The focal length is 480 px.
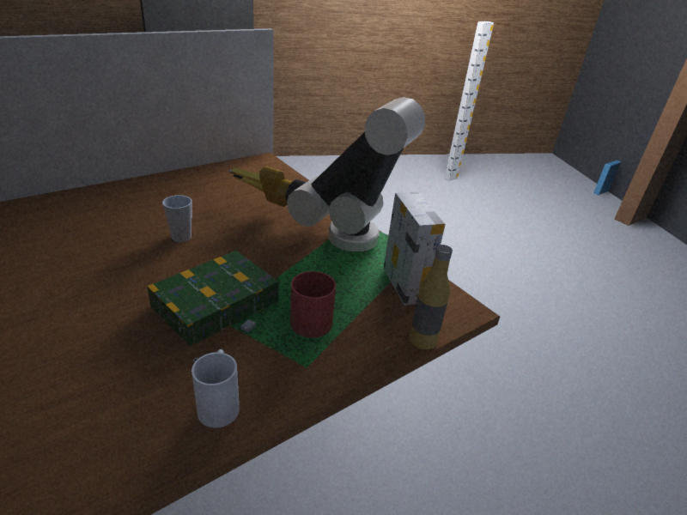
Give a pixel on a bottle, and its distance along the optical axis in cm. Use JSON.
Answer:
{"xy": [432, 301], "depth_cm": 93.8}

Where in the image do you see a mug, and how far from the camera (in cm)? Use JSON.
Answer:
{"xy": [310, 309], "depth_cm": 96.6}

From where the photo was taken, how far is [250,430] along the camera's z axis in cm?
81.3

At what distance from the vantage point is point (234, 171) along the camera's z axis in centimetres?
142.7

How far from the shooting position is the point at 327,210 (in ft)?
4.23

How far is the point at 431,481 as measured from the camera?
1657 mm

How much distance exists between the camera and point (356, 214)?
123.1 centimetres

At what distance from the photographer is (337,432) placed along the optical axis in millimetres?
1790

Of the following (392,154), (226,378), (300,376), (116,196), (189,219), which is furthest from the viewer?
(116,196)

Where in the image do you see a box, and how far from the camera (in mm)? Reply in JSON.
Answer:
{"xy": [411, 244], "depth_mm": 1049}

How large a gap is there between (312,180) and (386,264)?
0.31m

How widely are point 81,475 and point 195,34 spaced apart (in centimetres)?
122.9

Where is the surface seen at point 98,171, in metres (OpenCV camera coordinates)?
(-0.747, -0.263, 1.476)

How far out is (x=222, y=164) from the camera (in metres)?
1.69

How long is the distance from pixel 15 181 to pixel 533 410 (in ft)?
6.47

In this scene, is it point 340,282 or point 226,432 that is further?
point 340,282

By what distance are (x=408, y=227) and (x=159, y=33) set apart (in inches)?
37.06

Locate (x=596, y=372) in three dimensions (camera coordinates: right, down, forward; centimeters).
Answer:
(112.9, 51.2, 216.0)

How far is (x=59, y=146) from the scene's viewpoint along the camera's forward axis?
137.9 cm

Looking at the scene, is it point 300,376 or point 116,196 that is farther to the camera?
point 116,196
